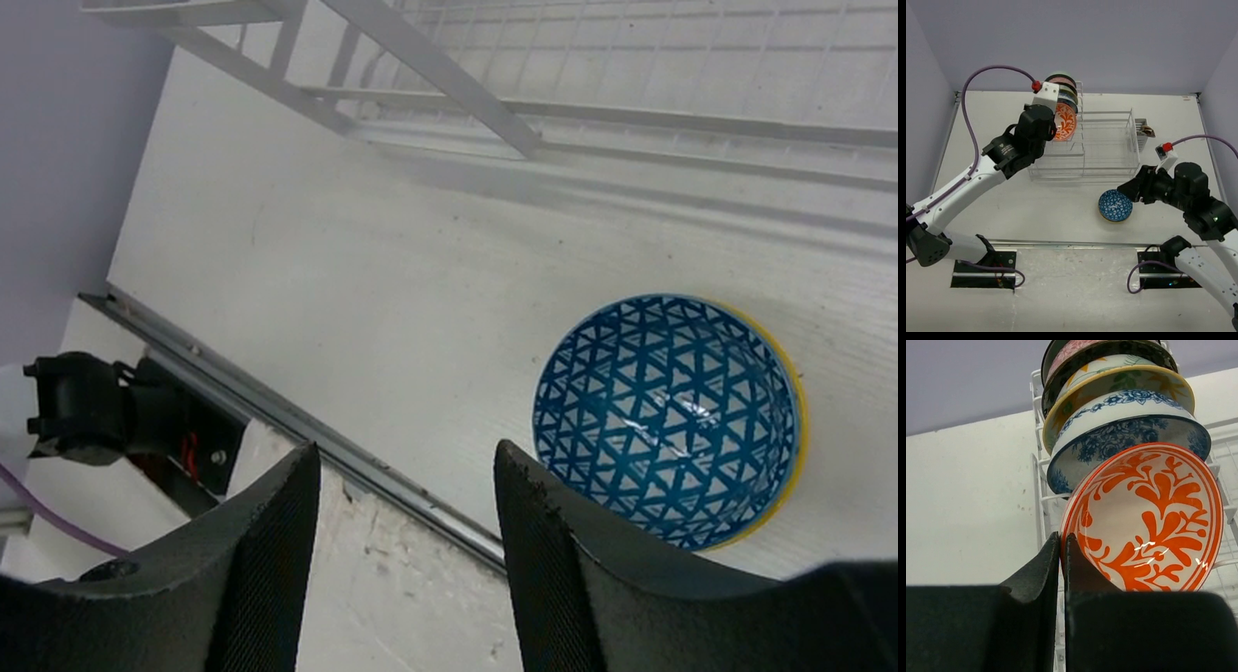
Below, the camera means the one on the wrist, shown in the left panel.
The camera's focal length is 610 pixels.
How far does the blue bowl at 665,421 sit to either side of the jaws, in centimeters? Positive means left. -13.0
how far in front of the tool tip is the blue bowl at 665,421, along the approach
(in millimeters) 94
